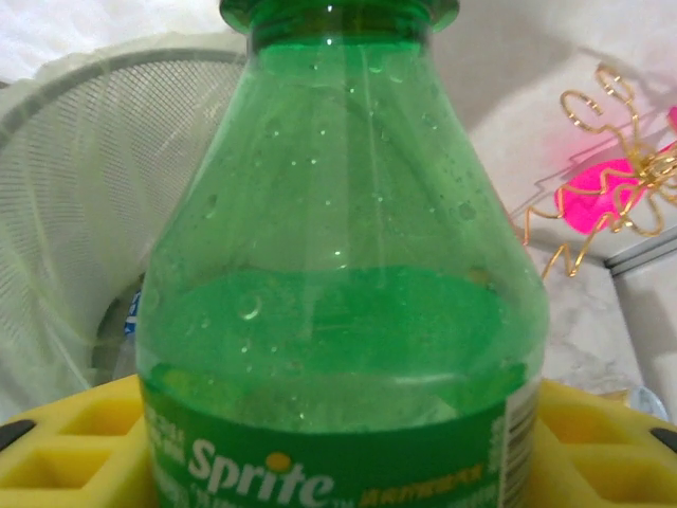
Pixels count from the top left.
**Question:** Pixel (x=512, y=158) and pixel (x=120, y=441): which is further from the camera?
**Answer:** pixel (x=512, y=158)

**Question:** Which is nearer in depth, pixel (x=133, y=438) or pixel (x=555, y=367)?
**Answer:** pixel (x=133, y=438)

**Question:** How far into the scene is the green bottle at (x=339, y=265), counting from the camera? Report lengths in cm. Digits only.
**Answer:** 5.9

